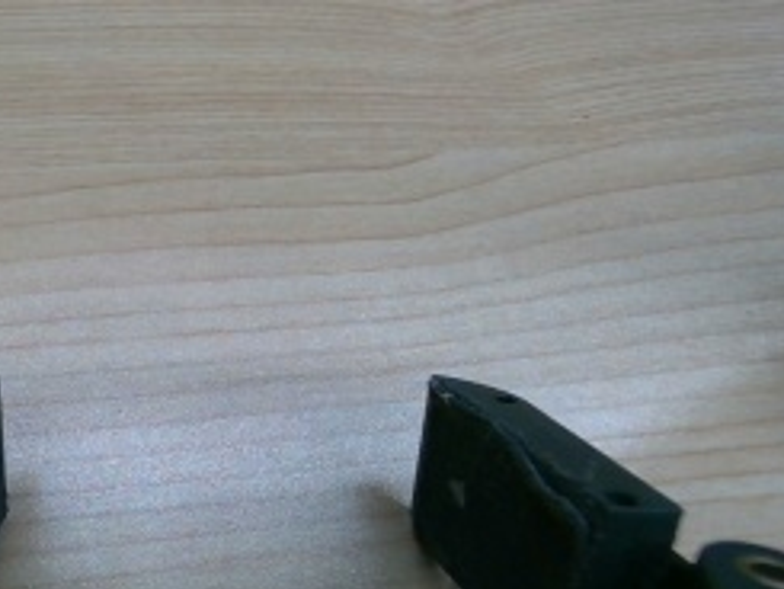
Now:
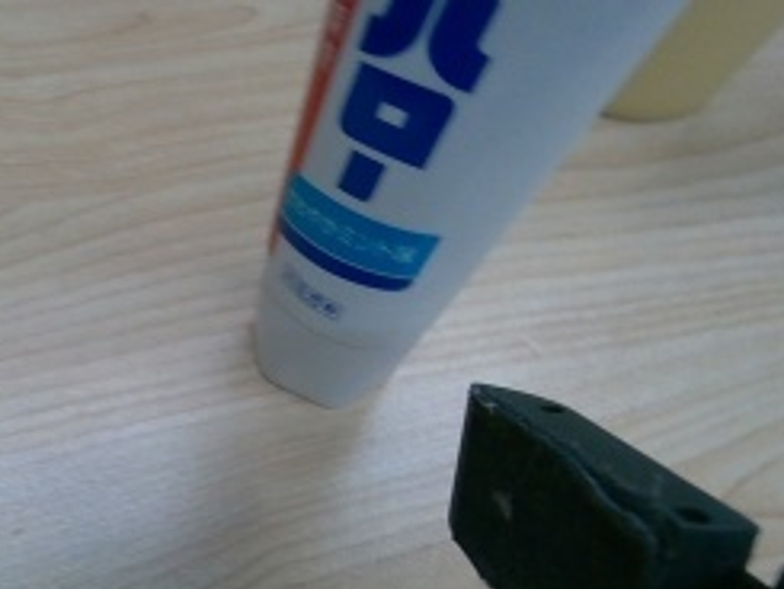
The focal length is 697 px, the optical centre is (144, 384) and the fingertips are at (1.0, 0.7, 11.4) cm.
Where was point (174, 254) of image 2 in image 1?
[664, 239]
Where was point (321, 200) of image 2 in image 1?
out of view
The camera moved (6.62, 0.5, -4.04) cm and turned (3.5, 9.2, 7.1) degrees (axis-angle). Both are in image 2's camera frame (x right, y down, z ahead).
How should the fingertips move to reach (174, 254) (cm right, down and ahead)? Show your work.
Match in image 1: (664, 239)
Lens distortion: small
Corrected for the turn = (664, 239) rotated by (-3.5, -9.2, -7.1) degrees = (486, 245)
Shift in x = 486 − 174 = 312 px
Pixels from centre = 486 − 144 = 342 px
Depth = (focal length × move right − pixels from centre × move ahead) / shift = (697 × 6.62 − 342 × (-4.04)) / 312 = (4614.14 − (-1381.68)) / 312 = 5995.82 / 312 = 19.2 cm
Right of the camera = (x − centre x) × depth / focal length = (174 − 144) × 19.2 / 697 = 0.8 cm
Down from the camera = (y − centre y) × depth / focal length = (254 − 384) × 19.2 / 697 = -3.6 cm
Offset = (right, down, depth) − fingertips = (0.8, -3.6, 19.2) − (1.0, 0.7, 11.4) = (-0.2, -4.3, 7.8) cm
Between the fingers? no
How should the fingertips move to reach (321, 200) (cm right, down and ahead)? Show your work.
Match in image 1: out of view, so can't triangulate
Depth by eye ≈ 12.3 cm
Right of the camera = (x − centre x) × depth / focal length = (321 − 144) × 12.3 / 697 = 3.1 cm
Down from the camera = (y − centre y) × depth / focal length = (200 − 384) × 12.3 / 697 = -3.2 cm
Offset = (right, down, depth) − fingertips = (3.1, -3.2, 12.3) − (1.0, 0.7, 11.4) = (2.1, -3.9, 0.9) cm
Between the fingers? no
